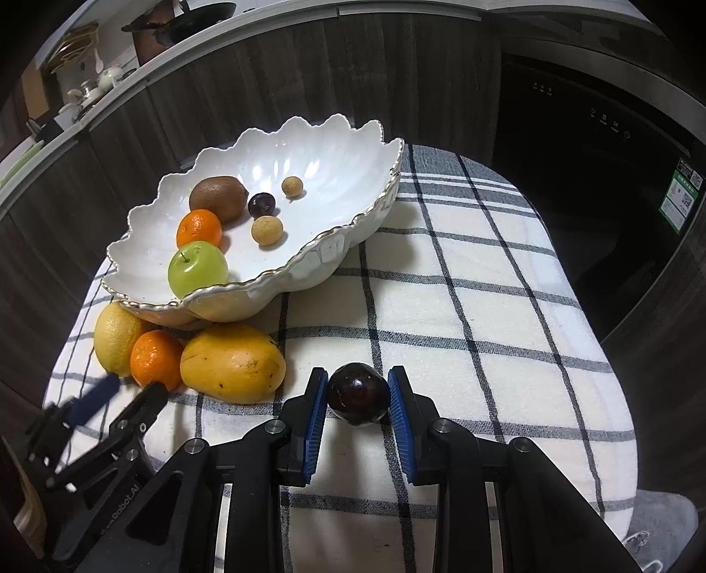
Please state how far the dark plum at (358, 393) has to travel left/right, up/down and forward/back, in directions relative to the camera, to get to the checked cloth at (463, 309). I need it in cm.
right 7.1, then up 3.2, then forward 6.8
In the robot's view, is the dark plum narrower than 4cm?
yes
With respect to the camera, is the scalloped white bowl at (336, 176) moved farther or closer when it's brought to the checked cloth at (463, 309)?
closer
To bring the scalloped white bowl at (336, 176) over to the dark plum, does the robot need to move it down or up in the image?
down
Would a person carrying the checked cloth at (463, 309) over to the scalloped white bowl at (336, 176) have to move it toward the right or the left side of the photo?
left
